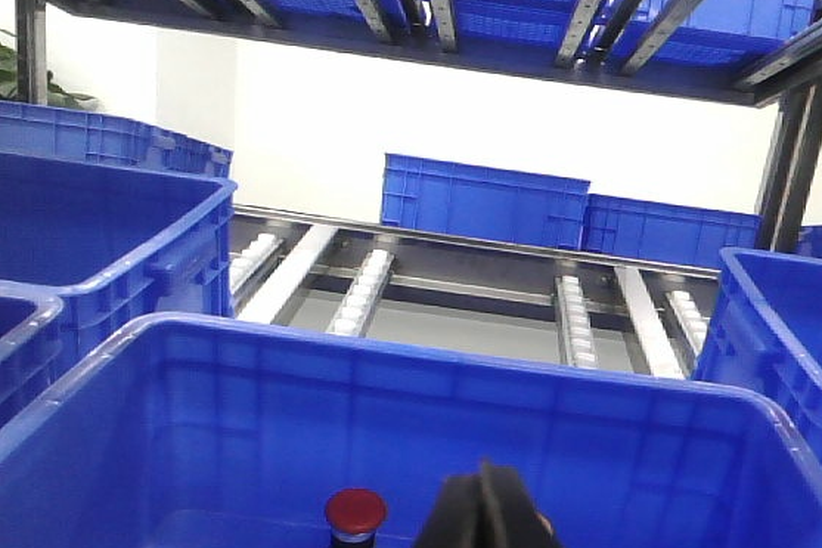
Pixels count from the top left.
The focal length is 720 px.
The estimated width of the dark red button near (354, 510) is 3.8cm.
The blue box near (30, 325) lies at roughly 45.4cm from the camera.
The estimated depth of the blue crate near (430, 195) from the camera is 150.5cm.
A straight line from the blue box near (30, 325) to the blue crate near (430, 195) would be 110.3cm long.
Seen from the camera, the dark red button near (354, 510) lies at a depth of 46.5cm.
